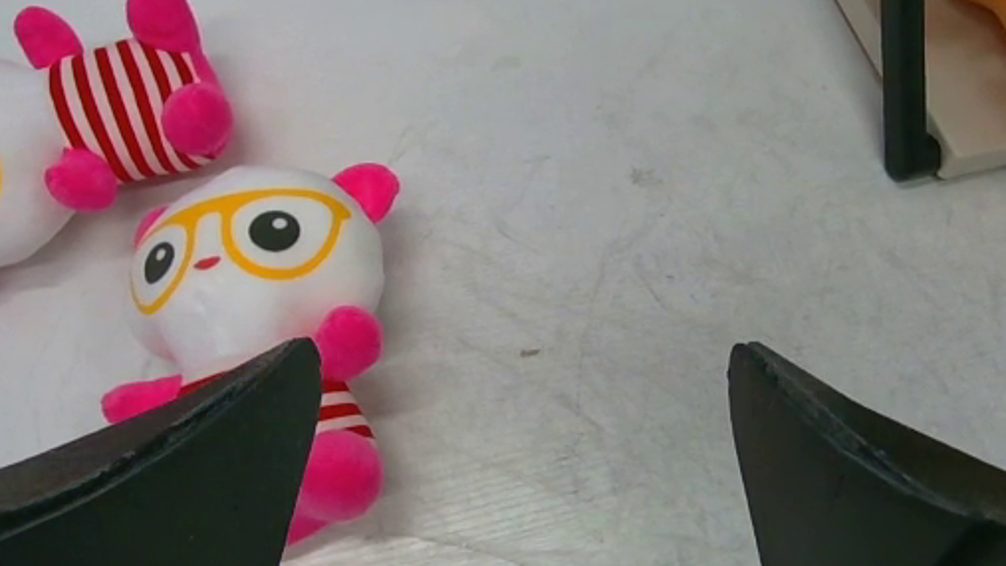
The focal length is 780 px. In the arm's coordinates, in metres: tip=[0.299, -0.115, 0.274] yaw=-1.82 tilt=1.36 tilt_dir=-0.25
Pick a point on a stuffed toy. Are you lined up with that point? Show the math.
Stuffed toy: at (34, 143)
Going straight down, the gripper lands at: (526, 546)
Offset right in the picture ≈ -0.255 m
Offset up in the picture ≈ 0.176 m
Picture right, in the arm's axes = (cos(yaw), sin(yaw)) = (cos(-1.82), sin(-1.82)) = (-0.247, -0.969)
Picture up, in the arm's axes = (-sin(yaw), cos(yaw)) = (0.969, -0.247)
Move = offset right × picture right + offset up × picture up = -0.255 × (-0.247, -0.969) + 0.176 × (0.969, -0.247) = (0.234, 0.204) m
Target = tip + move = (0.299, -0.115) + (0.234, 0.204) = (0.533, 0.089) m
Distance to move = √(0.234² + 0.204²) = 0.310 m
Lined up (within 0.02 m)? 0.310 ≥ 0.02, so no
